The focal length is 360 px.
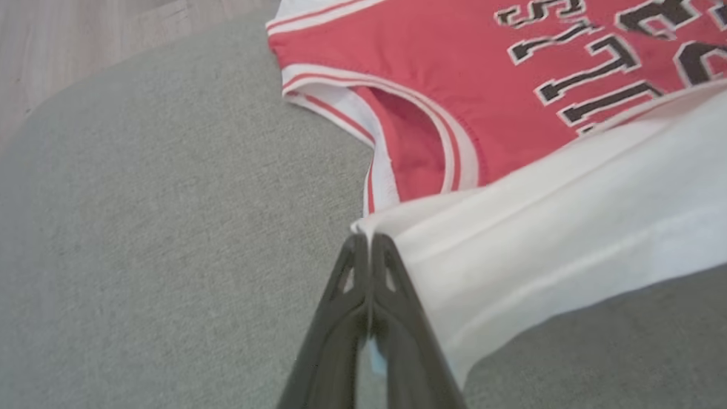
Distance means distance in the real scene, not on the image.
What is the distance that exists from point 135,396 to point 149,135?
0.163 meters

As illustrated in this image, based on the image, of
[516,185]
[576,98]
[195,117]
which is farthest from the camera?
[195,117]

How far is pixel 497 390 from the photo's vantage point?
149 mm

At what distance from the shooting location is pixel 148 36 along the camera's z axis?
90.5 cm

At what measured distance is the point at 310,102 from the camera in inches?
9.08

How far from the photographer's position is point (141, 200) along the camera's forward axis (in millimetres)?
220

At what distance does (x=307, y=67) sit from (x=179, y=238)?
128 millimetres

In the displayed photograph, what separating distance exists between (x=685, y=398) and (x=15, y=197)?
0.406m

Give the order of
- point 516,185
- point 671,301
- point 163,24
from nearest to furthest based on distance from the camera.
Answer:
point 516,185, point 671,301, point 163,24

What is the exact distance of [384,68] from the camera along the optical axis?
0.735ft

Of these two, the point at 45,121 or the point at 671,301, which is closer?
the point at 671,301

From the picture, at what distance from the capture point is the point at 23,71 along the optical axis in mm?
903

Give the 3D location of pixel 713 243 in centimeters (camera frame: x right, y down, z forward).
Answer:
(11.8, 1.3, 11.6)

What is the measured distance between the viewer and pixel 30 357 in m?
0.190

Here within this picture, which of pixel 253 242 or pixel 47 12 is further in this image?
pixel 47 12

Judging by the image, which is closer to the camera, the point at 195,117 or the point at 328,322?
the point at 328,322

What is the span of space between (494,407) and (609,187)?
0.099 meters

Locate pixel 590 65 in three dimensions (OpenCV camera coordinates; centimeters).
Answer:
(12.9, -8.0, 20.4)

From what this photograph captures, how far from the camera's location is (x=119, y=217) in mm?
217

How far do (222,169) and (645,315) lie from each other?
0.231 metres

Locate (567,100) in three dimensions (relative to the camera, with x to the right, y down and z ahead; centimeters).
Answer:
(11.1, -5.7, 19.6)

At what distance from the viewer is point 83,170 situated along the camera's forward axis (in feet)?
0.799

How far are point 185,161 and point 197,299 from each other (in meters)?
0.092
